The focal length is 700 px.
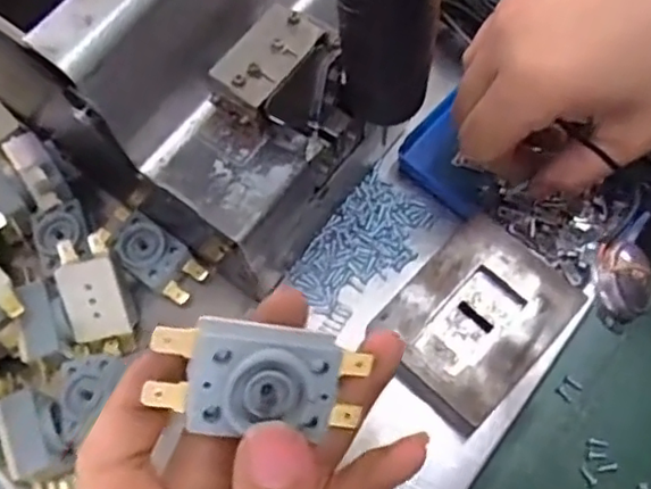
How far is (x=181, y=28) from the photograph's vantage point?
10.88 inches

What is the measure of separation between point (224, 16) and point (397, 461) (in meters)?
0.189

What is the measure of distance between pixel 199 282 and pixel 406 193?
0.115 meters

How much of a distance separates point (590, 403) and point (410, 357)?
104 millimetres

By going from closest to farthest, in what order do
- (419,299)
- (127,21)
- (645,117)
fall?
(127,21), (645,117), (419,299)

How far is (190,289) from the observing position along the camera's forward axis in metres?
0.350

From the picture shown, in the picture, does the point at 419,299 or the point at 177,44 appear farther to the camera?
the point at 419,299

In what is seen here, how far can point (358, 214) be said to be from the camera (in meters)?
0.352

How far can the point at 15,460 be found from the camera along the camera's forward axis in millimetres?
303

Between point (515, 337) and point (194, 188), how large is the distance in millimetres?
152

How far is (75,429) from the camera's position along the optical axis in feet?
1.018

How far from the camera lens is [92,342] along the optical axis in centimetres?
33.4

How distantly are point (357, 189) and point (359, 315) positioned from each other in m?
0.066

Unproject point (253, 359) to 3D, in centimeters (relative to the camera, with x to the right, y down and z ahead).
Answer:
(-1.8, 2.9, 17.2)

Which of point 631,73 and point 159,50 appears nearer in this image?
point 631,73

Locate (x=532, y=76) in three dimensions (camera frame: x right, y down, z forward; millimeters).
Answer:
(75, -61, 252)

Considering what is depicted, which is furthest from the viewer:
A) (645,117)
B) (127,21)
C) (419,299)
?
(419,299)

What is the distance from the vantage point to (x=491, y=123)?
10.62 inches

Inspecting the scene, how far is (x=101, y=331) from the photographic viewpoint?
1.085ft

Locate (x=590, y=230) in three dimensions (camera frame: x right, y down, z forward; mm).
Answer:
(131, -7, 342)

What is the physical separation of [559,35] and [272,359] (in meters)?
0.159

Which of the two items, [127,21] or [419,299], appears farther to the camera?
[419,299]

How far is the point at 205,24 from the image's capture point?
0.280m
